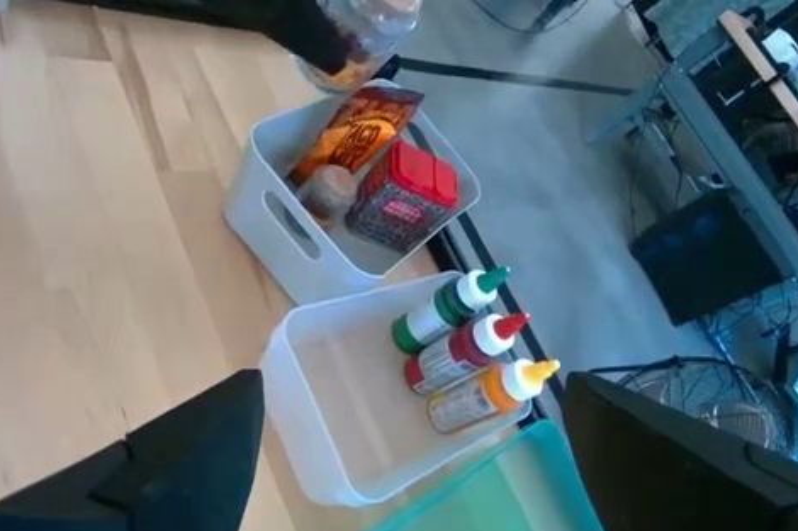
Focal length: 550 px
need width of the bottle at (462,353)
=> roughly 0.032 meters
